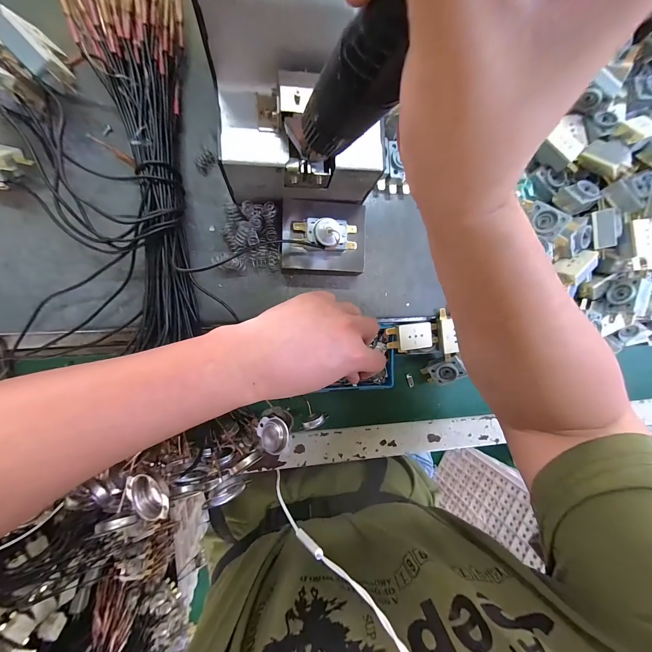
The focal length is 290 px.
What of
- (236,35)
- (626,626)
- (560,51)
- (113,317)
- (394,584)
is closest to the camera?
(560,51)

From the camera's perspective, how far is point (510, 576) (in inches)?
8.69

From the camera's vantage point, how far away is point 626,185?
0.30 meters

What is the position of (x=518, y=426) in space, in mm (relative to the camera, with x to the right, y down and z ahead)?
(159, 83, 241)

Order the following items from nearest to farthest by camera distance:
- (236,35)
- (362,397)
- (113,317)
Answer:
(236,35) < (113,317) < (362,397)

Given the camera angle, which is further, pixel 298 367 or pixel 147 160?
pixel 147 160

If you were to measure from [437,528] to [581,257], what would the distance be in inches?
12.23

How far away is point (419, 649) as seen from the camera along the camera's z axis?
180mm

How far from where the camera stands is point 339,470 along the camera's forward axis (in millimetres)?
352

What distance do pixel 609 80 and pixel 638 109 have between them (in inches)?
3.58

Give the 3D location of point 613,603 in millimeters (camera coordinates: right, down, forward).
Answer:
(155, 149, 157)

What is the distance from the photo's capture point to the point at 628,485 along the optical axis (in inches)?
6.96

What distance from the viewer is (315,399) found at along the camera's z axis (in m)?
0.34

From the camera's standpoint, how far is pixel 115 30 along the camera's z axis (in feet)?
0.78

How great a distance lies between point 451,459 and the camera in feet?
3.54

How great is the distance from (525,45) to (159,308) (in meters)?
0.27

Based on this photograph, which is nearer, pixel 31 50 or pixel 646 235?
pixel 31 50

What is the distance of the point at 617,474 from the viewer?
18.1 cm

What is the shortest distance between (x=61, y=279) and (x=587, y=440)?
0.44 metres

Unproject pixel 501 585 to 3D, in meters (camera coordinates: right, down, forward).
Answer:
(0.128, 0.190, 0.213)

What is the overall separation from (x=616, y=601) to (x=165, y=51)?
49.5 cm

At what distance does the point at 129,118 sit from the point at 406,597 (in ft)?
1.44

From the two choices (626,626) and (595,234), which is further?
(595,234)
